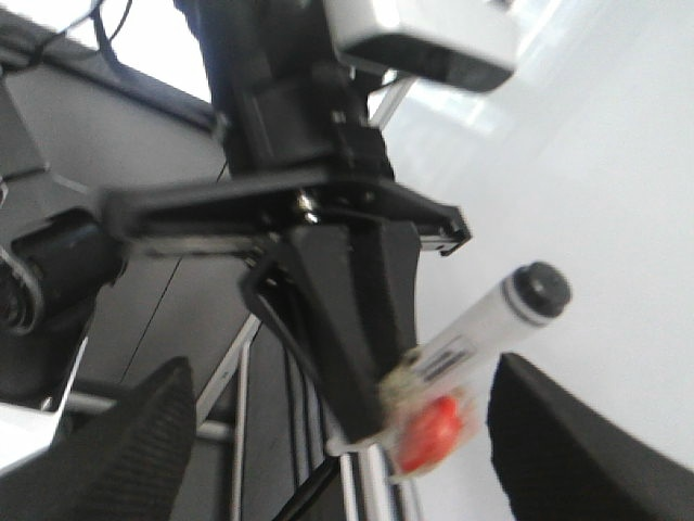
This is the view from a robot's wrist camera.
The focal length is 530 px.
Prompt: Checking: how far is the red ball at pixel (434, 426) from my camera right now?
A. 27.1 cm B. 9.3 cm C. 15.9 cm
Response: C

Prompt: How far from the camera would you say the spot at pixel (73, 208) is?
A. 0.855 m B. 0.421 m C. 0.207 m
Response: B

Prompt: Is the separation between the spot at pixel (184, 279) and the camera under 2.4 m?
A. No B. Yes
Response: B

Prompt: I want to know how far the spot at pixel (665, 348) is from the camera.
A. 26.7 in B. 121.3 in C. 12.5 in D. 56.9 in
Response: C

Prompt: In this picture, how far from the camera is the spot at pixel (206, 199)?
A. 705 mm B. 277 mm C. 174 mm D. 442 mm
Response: C

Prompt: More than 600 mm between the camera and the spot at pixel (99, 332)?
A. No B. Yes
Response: B

